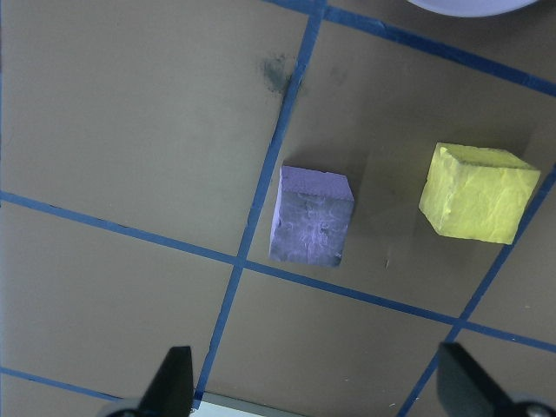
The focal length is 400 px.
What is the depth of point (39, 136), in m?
0.354
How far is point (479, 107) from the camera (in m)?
0.330
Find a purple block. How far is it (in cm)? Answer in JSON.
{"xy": [312, 217], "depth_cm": 31.4}
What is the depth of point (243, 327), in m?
0.436
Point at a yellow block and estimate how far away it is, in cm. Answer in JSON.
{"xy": [479, 193], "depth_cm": 30.0}
